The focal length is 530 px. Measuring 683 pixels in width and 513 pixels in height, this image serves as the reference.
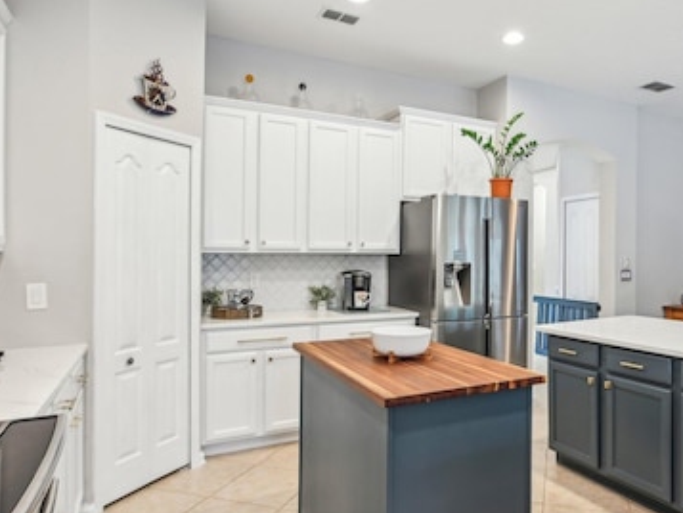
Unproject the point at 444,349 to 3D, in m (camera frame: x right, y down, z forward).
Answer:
(0.49, 0.43, 2.38)

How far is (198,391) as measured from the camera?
3437mm

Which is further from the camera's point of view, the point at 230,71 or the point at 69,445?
the point at 230,71

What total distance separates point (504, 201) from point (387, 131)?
1106 mm

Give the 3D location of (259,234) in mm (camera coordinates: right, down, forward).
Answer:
(-549, -155, 3892)

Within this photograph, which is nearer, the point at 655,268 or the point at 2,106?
the point at 2,106

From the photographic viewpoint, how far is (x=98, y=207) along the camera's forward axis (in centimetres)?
295

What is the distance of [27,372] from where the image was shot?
234cm

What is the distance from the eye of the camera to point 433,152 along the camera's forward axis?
4.36m

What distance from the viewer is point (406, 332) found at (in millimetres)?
2157

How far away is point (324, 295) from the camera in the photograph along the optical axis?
4.31m

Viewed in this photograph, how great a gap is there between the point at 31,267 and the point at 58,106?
830 millimetres

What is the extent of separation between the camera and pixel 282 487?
3.13 metres

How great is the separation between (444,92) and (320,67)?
4.04 ft

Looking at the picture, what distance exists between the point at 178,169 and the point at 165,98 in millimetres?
408

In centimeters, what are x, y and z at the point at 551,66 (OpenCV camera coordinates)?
(183, -164, 433)

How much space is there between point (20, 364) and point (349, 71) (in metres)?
3.26

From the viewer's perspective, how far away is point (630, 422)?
258cm

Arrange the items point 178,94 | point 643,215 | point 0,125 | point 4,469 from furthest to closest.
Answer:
point 643,215 → point 178,94 → point 0,125 → point 4,469

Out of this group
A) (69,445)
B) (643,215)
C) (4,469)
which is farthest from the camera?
(643,215)

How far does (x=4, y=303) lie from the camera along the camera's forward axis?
113 inches

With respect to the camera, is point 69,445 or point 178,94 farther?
point 178,94

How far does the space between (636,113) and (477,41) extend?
2.53 m
